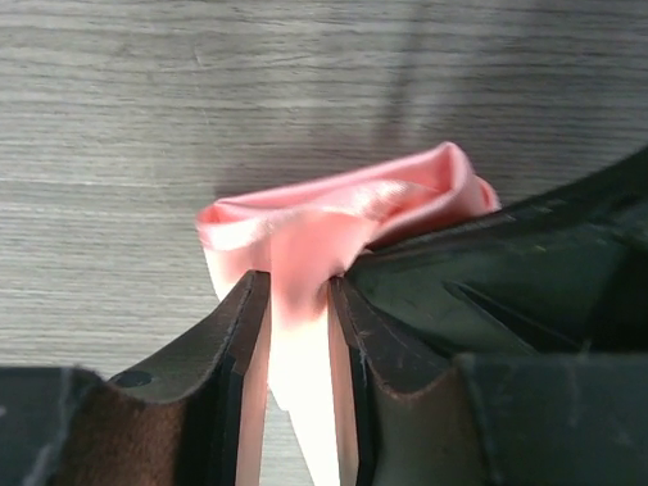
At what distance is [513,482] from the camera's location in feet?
0.110

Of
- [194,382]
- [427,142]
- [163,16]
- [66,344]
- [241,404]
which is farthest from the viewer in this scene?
[66,344]

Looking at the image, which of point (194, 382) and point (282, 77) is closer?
point (194, 382)

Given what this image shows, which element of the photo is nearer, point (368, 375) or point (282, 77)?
point (368, 375)

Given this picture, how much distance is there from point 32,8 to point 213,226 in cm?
7.4

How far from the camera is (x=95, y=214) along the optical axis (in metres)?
0.158

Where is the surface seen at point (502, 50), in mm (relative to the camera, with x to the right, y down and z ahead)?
(48, -52, 136)

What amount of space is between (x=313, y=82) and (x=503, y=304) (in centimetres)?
7.7

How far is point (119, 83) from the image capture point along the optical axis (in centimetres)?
13.7

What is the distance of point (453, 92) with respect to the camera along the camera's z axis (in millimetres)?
142

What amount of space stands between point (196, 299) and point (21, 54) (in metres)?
0.092

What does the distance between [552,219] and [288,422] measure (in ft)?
0.477

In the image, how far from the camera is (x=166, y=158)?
149 millimetres

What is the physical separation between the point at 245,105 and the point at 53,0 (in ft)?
0.183

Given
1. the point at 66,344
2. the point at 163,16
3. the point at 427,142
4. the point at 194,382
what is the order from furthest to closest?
the point at 66,344, the point at 427,142, the point at 163,16, the point at 194,382

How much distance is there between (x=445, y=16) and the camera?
0.131 m

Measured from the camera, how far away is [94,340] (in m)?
0.185

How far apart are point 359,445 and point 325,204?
7.0 centimetres

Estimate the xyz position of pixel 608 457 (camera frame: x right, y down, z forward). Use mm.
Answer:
(17, 13, 31)

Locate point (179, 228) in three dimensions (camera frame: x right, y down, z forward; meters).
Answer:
(-0.047, -0.005, 0.161)

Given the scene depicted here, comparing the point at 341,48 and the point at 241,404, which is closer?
the point at 241,404

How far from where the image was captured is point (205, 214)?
0.506ft

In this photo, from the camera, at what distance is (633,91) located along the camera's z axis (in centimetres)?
14.3
